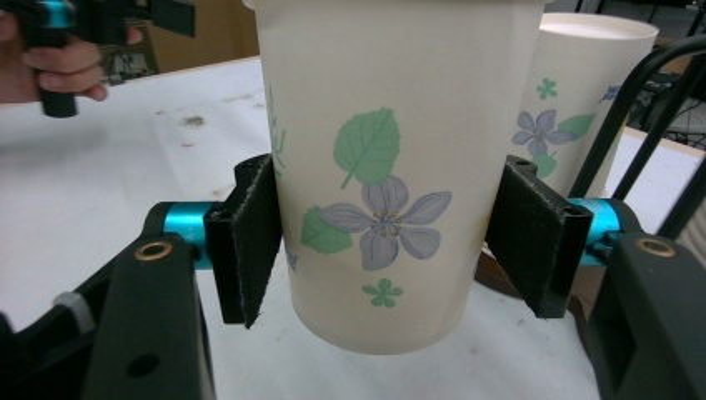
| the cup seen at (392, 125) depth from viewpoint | 2.8 inches |
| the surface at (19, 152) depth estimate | 13.1 inches |
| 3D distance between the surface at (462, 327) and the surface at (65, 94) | 13.6 inches |
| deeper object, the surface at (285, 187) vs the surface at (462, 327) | the surface at (462, 327) |
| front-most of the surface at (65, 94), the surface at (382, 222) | the surface at (382, 222) |
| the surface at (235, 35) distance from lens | 70.9 inches |
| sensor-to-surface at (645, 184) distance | 11.1 inches |
